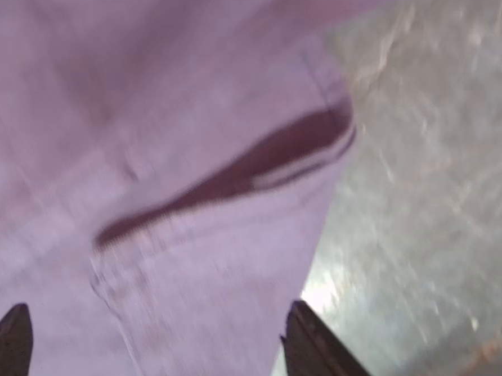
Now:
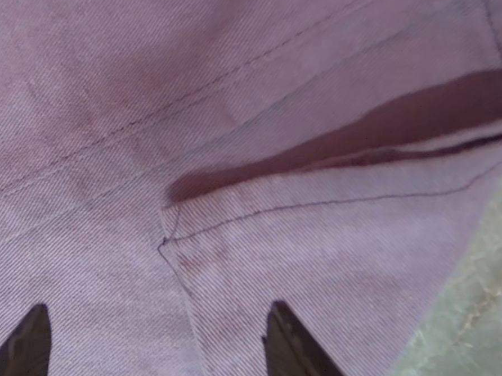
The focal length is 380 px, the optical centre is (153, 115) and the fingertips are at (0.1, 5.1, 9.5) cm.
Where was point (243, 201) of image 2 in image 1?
[152, 238]
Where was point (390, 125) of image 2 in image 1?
[250, 163]
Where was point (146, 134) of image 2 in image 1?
[73, 198]
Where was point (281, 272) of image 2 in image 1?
[189, 288]
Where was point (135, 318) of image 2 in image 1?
[85, 343]
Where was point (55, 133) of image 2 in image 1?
[3, 208]
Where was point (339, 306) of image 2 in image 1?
[234, 306]
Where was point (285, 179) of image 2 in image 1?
[179, 216]
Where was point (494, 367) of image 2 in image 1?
[362, 335]
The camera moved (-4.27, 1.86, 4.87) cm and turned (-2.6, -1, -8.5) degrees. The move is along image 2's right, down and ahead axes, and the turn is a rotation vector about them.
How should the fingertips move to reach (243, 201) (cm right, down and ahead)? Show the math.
In image 1: (152, 238)
Lens distortion: small
Without the rotation = (152, 238) rotated by (2.6, 1, 8.5) degrees = (142, 218)
Shift in x = 142 - 243 = -101 px
Pixels from centre = 142 - 153 = -11 px
Depth = (focal length · move right - pixels from centre · move ahead) / shift = (380 · (-4.27) - (-11) · 4.87) / (-101) = (-1622.6 - (-53.57)) / (-101) = -1569.03 / (-101) = 15.5 cm
Right of the camera ≈ 3.7 cm
Down from the camera ≈ 3.3 cm
From the fingertips = (right, down, depth) - fingertips = (3.7, 3.3, 15.5) - (0.1, 5.1, 9.5) = (3.6, -1.8, 6.0) cm
Would closing now pinch that exact spot? no
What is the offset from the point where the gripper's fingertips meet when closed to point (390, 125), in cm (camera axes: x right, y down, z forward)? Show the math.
In image 1: (250, 163)
Lens distortion: small
Without the rotation = (250, 163) rotated by (2.6, 1, 8.5) degrees = (250, 160)
Shift in x = 250 - 390 = -140 px
Pixels from centre = 250 - 153 = 97 px
Depth = (focal length · move right - pixels from centre · move ahead) / shift = (380 · (-4.27) - 97 · 4.87) / (-140) = (-1622.6 - 472.39) / (-140) = -2094.99 / (-140) = 15.0 cm
Right of the camera = (x - centre x) · depth / focal length = (390 - 153) · 15.0 / 380 = 9.4 cm
Down from the camera = (y - centre y) · depth / focal length = (125 - 115) · 15.0 / 380 = 0.4 cm
From the fingertips = (right, down, depth) - fingertips = (9.4, 0.4, 15.0) - (0.1, 5.1, 9.5) = (9.3, -4.7, 5.5) cm
Would closing now pinch that exact spot? no
